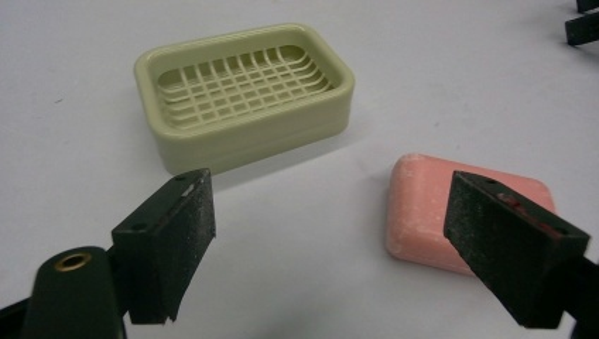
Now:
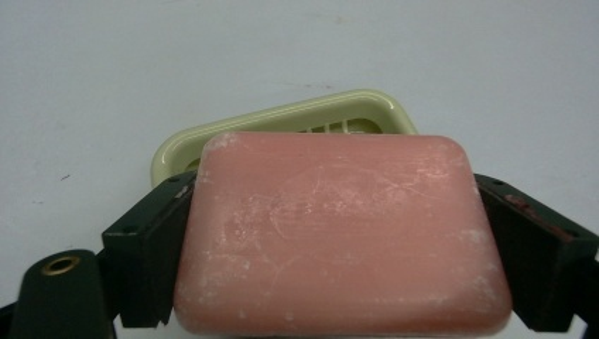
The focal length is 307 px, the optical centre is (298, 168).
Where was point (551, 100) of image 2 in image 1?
[431, 43]
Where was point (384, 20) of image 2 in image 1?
[310, 0]
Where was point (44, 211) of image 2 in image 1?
[43, 122]
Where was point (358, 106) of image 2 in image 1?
[286, 35]
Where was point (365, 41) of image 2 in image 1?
[295, 13]
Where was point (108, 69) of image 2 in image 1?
[88, 34]
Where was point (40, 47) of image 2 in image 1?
[26, 20]
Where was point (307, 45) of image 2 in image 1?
[250, 16]
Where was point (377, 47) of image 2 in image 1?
[305, 16]
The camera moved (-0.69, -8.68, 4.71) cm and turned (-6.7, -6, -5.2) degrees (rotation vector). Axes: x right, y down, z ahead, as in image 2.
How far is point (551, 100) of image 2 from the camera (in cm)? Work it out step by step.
In image 1: (431, 43)
Lens distortion: small
Without the rotation = (431, 43) rotated by (6.7, 6, 5.2) degrees = (494, 6)
Shift in y = 6 - 100 = -94 px
Pixels from centre = 6 - 168 = -162 px
Depth = (focal length * move down - pixels from centre * move ahead) / shift = (307 * (-8.68) - (-162) * 4.71) / (-94) = (-2664.76 - (-763.02)) / (-94) = -1901.74 / (-94) = 20.2 cm
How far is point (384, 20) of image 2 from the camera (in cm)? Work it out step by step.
In image 1: (310, 0)
Lens distortion: small
Without the rotation = (310, 0) rotated by (6.7, 6, 5.2) degrees = (363, -49)
Shift in y = -49 - 20 = -69 px
Pixels from centre = -49 - 168 = -217 px
Depth = (focal length * move down - pixels from centre * move ahead) / shift = (307 * (-8.68) - (-217) * 4.71) / (-69) = (-2664.76 - (-1022.07)) / (-69) = -1642.69 / (-69) = 23.8 cm
